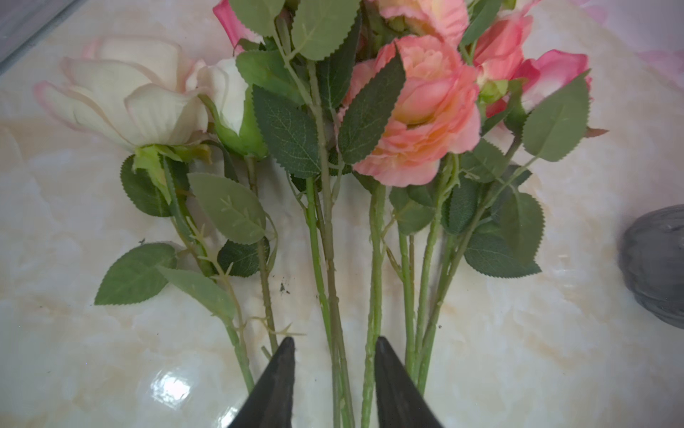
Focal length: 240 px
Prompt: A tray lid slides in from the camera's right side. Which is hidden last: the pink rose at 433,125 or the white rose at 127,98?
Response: the white rose

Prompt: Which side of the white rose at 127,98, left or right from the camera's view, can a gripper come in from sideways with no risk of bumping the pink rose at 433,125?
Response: left

